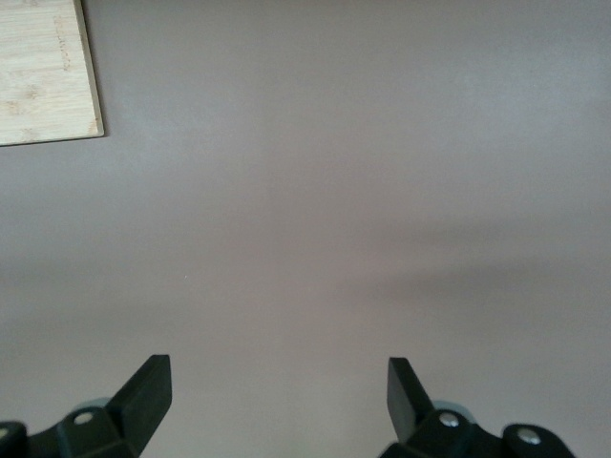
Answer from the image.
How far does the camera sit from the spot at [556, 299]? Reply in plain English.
The camera is 57.8 cm from the spot at [556, 299].
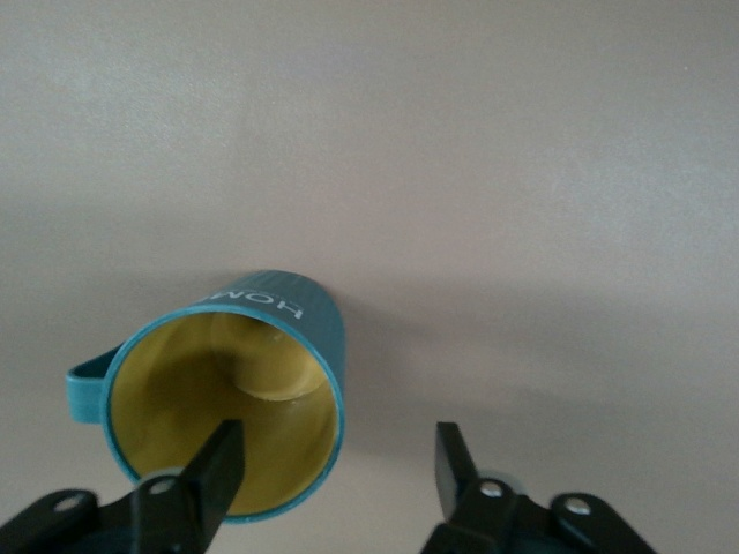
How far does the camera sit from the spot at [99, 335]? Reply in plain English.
The camera is 24.4 cm from the spot at [99, 335].
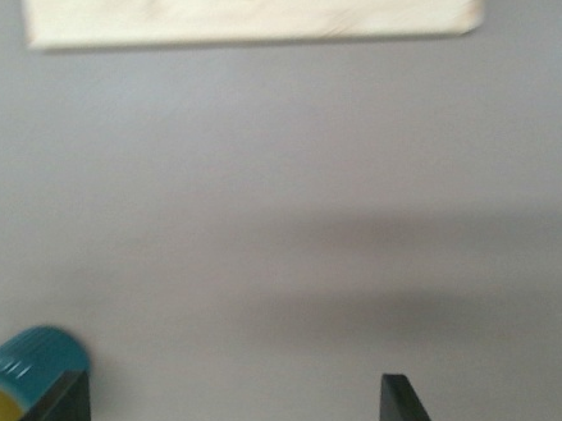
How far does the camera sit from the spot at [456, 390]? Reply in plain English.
The camera is 41.5 cm from the spot at [456, 390].
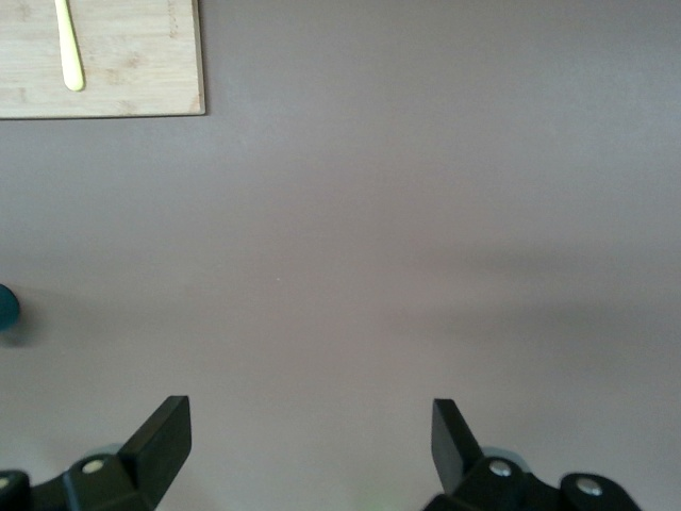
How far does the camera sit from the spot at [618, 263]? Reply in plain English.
The camera is 53.5 cm from the spot at [618, 263].
